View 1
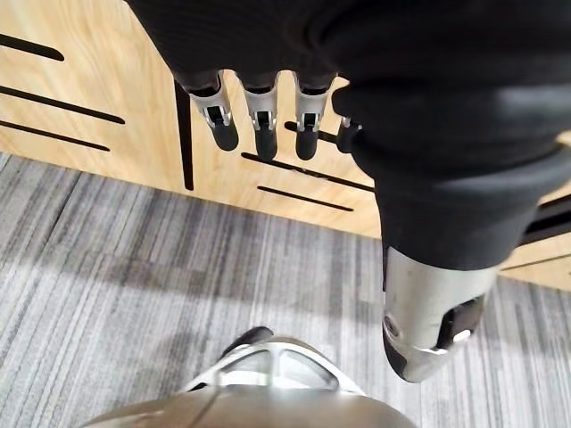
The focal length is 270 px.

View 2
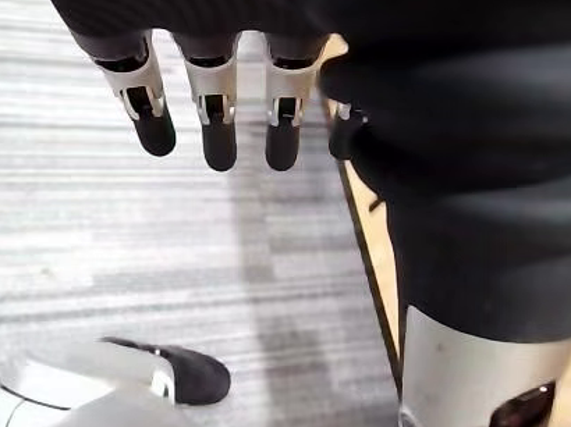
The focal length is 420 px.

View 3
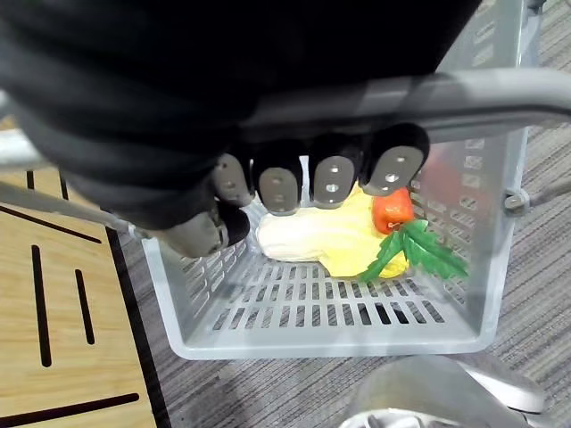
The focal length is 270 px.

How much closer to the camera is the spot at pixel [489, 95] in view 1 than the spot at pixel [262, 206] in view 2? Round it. 68 centimetres
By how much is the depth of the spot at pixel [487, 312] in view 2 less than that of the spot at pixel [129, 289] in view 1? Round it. 55 centimetres
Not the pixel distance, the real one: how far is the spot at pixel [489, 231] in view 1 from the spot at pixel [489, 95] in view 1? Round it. 4 centimetres
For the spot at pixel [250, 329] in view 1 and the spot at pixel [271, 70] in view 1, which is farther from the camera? The spot at pixel [250, 329] in view 1
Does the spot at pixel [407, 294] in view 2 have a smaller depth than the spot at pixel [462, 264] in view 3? Yes
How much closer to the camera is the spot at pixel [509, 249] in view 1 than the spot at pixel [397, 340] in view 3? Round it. 16 centimetres
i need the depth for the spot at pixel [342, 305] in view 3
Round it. 29 centimetres
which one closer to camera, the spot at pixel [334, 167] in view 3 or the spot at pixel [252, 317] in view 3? The spot at pixel [334, 167] in view 3
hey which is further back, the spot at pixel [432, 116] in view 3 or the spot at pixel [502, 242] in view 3 The spot at pixel [502, 242] in view 3
